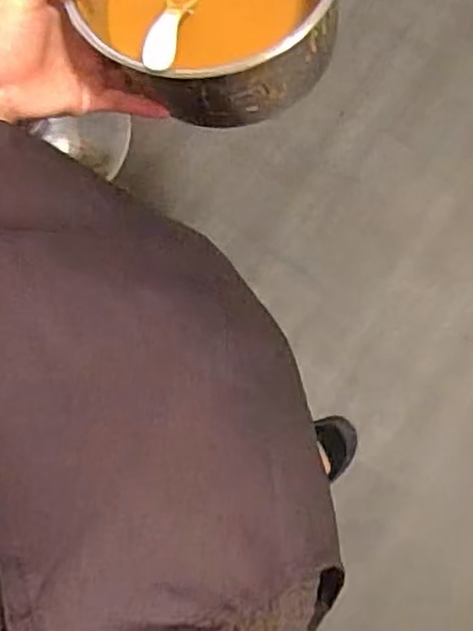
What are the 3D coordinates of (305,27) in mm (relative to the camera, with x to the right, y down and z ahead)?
(43, -181, 416)

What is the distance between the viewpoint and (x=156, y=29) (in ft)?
1.587

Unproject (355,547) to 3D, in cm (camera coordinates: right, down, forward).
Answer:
(22.7, 41.0, 138.6)

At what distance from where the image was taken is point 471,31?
1.494 meters

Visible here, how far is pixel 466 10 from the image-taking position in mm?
1506

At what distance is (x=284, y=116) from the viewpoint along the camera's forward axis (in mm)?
1477

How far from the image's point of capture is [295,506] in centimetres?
32.1

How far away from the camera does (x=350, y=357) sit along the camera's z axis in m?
1.469

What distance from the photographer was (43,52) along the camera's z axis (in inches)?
18.19

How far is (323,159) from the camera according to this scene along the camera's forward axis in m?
1.444

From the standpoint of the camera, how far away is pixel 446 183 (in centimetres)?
143.2
